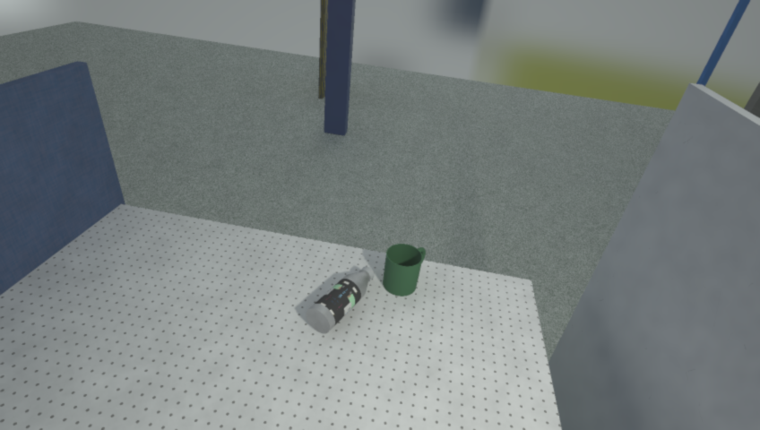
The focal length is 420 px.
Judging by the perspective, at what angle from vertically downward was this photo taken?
Approximately 57 degrees.
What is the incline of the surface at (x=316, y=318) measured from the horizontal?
Approximately 90 degrees.
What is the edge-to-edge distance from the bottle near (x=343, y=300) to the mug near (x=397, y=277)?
Approximately 2 cm.
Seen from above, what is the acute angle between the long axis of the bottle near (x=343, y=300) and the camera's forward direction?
Approximately 28 degrees.
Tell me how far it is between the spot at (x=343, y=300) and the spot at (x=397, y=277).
Approximately 12 cm.
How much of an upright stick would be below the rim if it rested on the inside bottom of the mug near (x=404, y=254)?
Approximately 8 cm.
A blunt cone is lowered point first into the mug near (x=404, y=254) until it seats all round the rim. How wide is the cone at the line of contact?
Approximately 7 cm.
